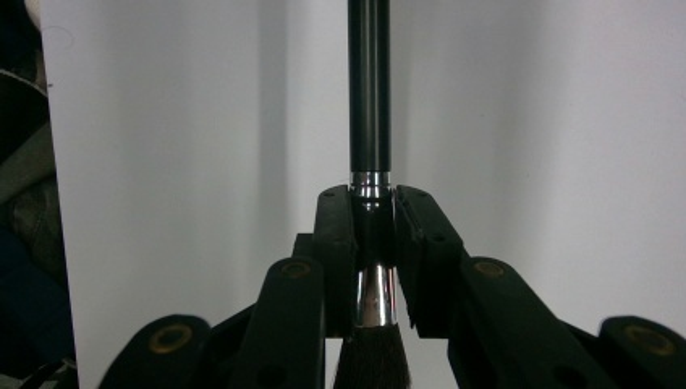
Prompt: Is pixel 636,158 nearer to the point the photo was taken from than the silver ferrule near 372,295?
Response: No

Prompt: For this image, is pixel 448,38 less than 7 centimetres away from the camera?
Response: No

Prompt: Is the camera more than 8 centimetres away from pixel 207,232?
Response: Yes

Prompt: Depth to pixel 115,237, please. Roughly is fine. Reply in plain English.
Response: 17 centimetres or so.

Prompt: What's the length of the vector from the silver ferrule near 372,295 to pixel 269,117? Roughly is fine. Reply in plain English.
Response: Roughly 10 centimetres in a straight line.

